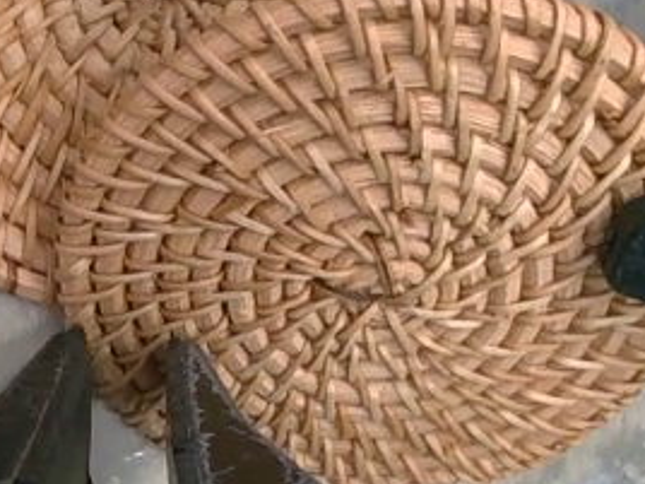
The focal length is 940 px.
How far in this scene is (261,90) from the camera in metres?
0.12

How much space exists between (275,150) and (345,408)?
0.05 m

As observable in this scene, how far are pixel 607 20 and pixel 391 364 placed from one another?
60 mm

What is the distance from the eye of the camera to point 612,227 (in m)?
0.14

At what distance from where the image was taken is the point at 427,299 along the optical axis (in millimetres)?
146

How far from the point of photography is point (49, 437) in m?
0.10

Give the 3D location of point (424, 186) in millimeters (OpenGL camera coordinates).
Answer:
(14, 8, -134)

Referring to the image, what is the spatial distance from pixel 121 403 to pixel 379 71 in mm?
69

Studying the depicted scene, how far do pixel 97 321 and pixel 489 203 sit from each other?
6.1cm

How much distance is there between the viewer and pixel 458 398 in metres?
0.16

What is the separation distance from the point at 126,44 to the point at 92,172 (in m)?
0.03

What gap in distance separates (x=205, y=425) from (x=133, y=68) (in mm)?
67

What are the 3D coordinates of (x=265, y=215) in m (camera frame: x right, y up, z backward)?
(-0.008, 0.004, -0.135)

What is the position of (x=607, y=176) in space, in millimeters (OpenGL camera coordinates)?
(39, 9, -139)

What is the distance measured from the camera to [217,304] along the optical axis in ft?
0.47

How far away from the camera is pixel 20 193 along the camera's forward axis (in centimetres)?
13.9

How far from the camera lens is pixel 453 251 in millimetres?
142

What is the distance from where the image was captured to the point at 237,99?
125mm
